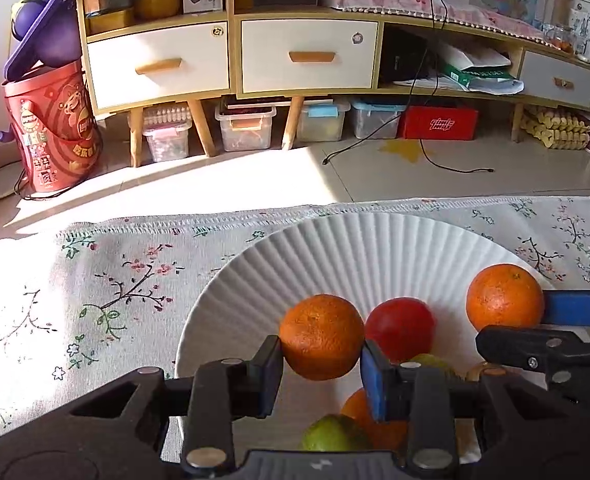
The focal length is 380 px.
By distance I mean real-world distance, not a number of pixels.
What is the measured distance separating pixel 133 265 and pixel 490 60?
50.19 inches

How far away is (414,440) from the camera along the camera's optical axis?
6.4 centimetres

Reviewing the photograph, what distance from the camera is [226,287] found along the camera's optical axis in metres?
0.19

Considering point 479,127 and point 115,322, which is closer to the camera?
point 115,322

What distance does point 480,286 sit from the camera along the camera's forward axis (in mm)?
170

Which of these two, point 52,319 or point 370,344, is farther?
point 52,319

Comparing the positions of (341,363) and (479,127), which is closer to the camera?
(341,363)

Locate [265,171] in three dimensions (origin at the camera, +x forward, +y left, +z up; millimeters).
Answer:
(1034, 82, 187)

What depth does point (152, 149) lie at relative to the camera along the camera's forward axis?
1044mm

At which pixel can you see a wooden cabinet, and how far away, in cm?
[230,55], 89.1 cm

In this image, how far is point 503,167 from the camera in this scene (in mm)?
1117

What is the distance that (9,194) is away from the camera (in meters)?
0.95

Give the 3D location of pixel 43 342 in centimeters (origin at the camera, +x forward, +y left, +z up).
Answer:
(19.9, 16.2, -6.2)

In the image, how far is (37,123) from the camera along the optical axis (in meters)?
0.84

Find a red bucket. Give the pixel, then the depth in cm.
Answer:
(52, 127), 87.2 cm

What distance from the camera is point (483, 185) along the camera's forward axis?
102.5 centimetres

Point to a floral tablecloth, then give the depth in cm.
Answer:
(74, 297), 22.6 cm

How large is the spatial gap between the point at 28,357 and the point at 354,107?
1.13 meters

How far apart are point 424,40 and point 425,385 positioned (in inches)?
47.28

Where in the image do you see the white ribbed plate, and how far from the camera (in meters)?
[368,250], 0.231 meters

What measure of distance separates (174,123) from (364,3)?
635mm
